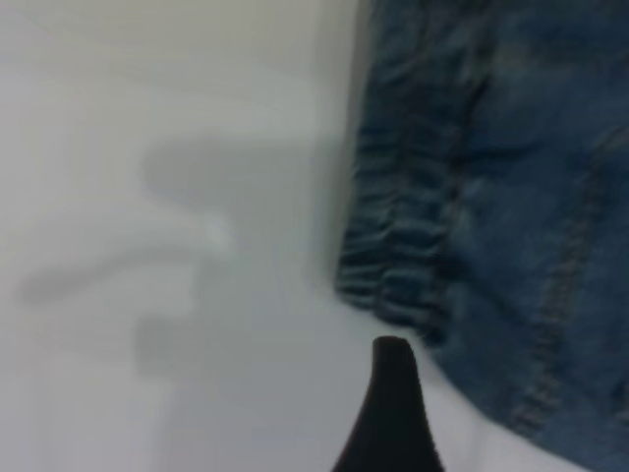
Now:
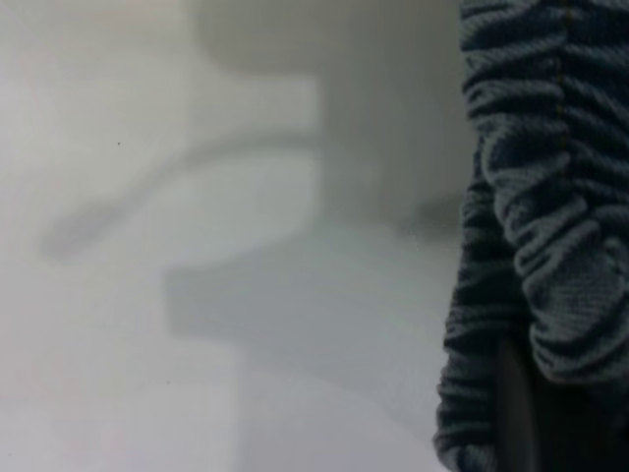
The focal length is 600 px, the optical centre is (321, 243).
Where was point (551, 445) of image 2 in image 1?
on the gripper
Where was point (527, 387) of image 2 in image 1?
on the gripper
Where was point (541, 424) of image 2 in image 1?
on the gripper
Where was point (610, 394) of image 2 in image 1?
on the gripper
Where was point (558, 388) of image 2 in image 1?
on the gripper
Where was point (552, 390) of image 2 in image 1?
on the gripper
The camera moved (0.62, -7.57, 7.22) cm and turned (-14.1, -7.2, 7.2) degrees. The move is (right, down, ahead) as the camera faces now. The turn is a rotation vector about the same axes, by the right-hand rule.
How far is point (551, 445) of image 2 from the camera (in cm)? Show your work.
In image 1: it moves with the camera, so can't triangulate
Depth ≈ 8.7 cm
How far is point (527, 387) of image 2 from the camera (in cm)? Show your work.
In image 1: it moves with the camera, so can't triangulate
Depth ≈ 10.5 cm
